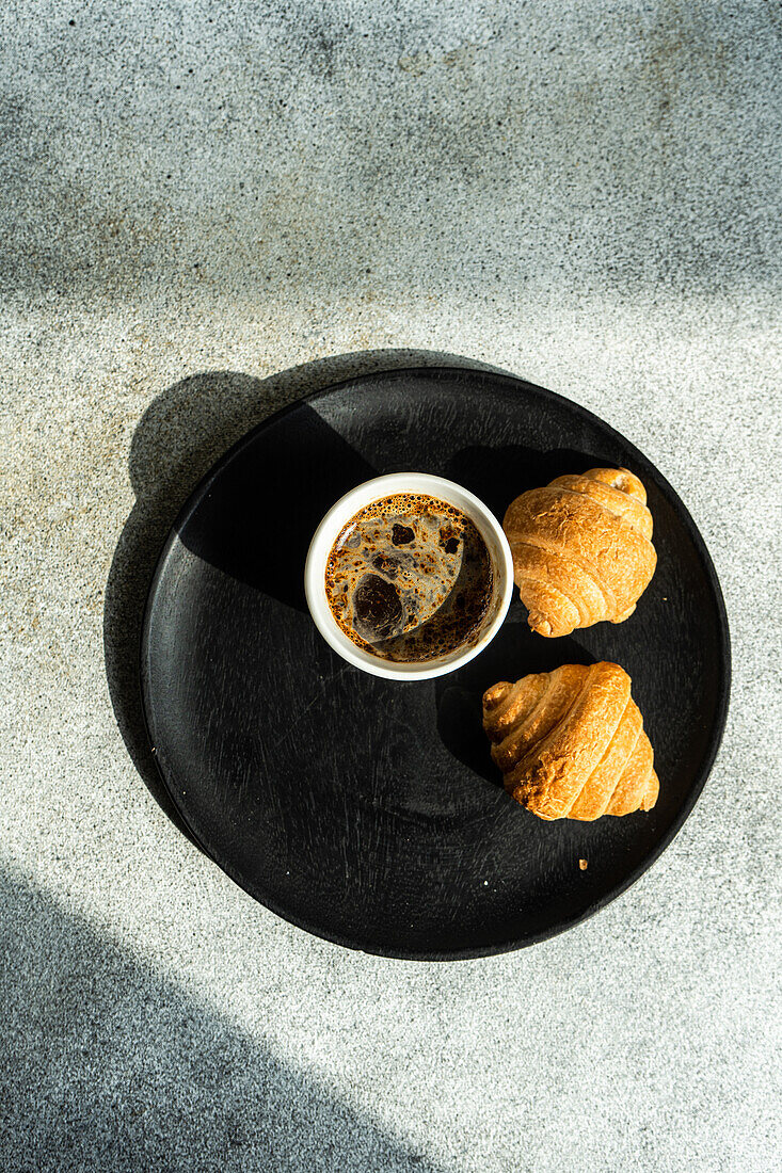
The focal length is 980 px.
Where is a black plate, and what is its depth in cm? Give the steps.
Pixel: (386, 749)
Edges: (316, 397), (494, 950)
Apparent size = √((494 - 316)² + (950 - 397)²) = 581 px
Real size ≈ 24.5 cm
Depth = focal length × real size / apparent size = 980 × 24.5 / 581 = 41.3 cm
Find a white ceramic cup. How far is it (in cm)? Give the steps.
Pixel: (333, 534)
Edges: (318, 630), (490, 513)
Apparent size = √((490 - 318)² + (630 - 513)²) = 208 px
Real size ≈ 7.7 cm
Depth = focal length × real size / apparent size = 980 × 7.7 / 208 = 36.3 cm
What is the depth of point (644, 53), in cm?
46.5
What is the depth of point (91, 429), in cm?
45.0
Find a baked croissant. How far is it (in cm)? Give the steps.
Pixel: (571, 741)
Edges: (489, 690), (655, 796)
Apparent size = √((655 - 489)² + (796 - 690)²) = 197 px
Real size ≈ 7.8 cm
Depth = focal length × real size / apparent size = 980 × 7.8 / 197 = 38.8 cm
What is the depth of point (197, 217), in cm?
45.5
